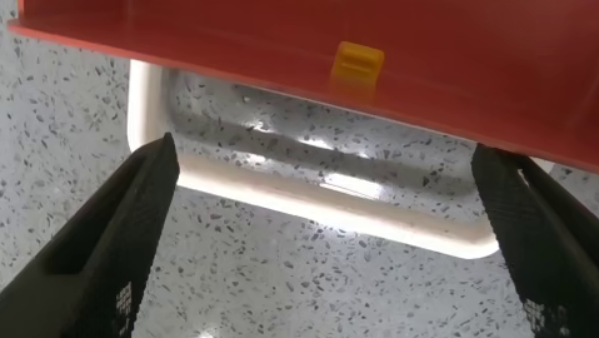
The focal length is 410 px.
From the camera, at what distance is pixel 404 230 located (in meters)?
0.162

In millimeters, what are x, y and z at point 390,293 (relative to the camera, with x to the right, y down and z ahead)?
(46, 63, 205)

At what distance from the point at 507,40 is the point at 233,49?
10.5 cm

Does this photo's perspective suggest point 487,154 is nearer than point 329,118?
Yes

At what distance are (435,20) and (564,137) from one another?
0.207 feet

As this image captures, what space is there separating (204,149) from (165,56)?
0.077 m

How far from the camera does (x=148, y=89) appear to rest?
144 mm

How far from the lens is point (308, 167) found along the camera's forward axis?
7.26 inches

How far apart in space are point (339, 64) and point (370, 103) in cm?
2.5

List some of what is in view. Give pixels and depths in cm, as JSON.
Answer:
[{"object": "handle", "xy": [308, 200], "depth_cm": 16.1}]

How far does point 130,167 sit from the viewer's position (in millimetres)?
105

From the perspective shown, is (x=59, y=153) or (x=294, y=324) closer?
(x=59, y=153)

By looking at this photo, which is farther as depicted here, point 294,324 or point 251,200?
point 294,324

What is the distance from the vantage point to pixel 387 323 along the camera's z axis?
0.695 feet

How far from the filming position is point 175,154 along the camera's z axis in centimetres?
12.4

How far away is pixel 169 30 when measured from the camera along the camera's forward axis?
0.156 m

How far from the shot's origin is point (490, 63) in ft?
0.530

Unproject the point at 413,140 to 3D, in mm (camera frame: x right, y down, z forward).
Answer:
(49, -12, 176)
